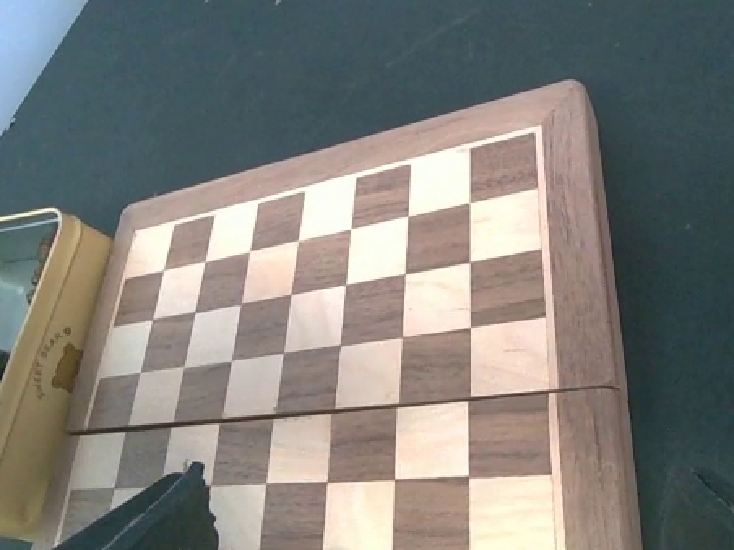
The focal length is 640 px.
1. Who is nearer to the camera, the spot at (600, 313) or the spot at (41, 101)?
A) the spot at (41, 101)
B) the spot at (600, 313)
B)
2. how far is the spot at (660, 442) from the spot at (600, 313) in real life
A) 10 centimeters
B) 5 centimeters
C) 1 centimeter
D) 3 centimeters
B)
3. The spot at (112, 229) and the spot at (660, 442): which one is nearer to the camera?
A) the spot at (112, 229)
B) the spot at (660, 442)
B)
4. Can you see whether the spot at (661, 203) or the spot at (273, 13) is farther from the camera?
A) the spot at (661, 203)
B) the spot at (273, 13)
B)
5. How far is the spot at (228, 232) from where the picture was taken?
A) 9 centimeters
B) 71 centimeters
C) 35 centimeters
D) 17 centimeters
C)
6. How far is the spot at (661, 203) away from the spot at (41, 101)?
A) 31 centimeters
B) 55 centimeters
B)
